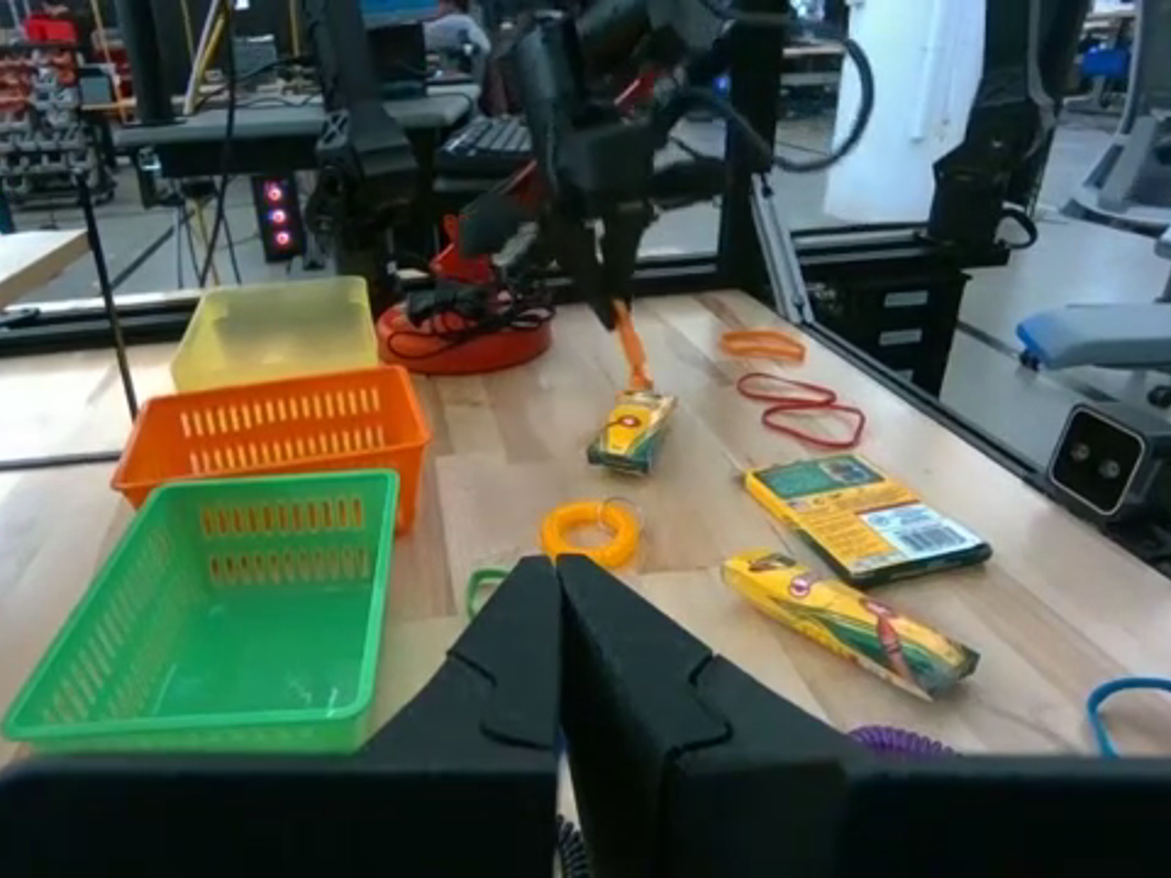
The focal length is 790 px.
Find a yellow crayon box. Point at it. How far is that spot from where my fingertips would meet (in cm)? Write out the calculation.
Where the fingertips would meet: at (558, 584), depth ~ 11.0 cm
Yellow crayon box: at (816, 606), depth ~ 31.7 cm
Forward = object depth - fingertip depth = 31.7 - 11.0 = 20.7 cm
Right of the fingertips ~ 12.3 cm
Down from the fingertips ~ 4.5 cm
Straight-line distance = sqrt(forward**2 + right**2 + down**2) = sqrt(20.7**2 + 12.3**2 + 4.5**2) = 24.5 cm
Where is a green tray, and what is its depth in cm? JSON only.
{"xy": [215, 649], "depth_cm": 34.6}
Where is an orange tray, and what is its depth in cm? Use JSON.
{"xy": [340, 418], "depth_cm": 48.0}
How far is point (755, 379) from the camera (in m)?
0.573
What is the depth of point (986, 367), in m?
2.649
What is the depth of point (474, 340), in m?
0.598
